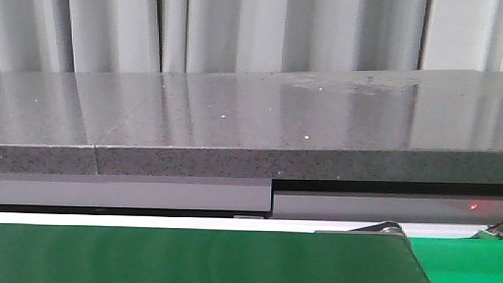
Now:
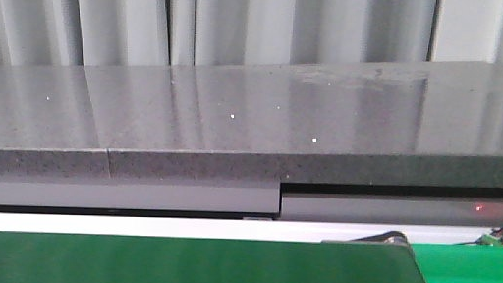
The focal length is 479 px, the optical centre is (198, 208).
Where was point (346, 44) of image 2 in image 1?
[337, 53]
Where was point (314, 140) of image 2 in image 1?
[306, 137]
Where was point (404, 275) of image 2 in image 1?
[401, 263]
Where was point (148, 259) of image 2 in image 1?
[135, 249]
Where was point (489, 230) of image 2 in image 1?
[485, 227]
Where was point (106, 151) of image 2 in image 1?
[93, 147]
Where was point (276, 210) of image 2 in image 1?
[268, 209]
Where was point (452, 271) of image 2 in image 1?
[449, 266]
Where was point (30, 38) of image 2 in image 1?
[21, 45]
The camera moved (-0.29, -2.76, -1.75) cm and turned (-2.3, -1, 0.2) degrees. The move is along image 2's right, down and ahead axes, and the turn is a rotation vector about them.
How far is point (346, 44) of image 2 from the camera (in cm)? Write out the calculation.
Match in image 1: (337, 53)
Lens distortion: small
With the camera's turn undone = (337, 53) rotated by (2.3, 1, -0.2) degrees = (348, 30)
Parallax in y = 30 - 44 = -14 px
Pixels from centre = 30 - 208 = -178 px
Depth = (focal length · move down - pixels from centre · move ahead) / parallax = (479 · (-2.76) - (-178) · (-1.75)) / (-14) = (-1322.04 - 311.5) / (-14) = -1633.54 / (-14) = 116.7 cm
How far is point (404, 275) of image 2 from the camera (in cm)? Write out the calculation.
Match in image 1: (401, 263)
Lens distortion: small
With the camera's turn undone = (401, 263) rotated by (2.3, 1, -0.2) degrees = (410, 243)
Parallax in y = 243 - 275 = -32 px
Pixels from centre = 243 - 208 = 35 px
Depth = (focal length · move down - pixels from centre · move ahead) / parallax = (479 · (-2.76) - 35 · (-1.75)) / (-32) = (-1322.04 - (-61.25)) / (-32) = -1260.79 / (-32) = 39.4 cm
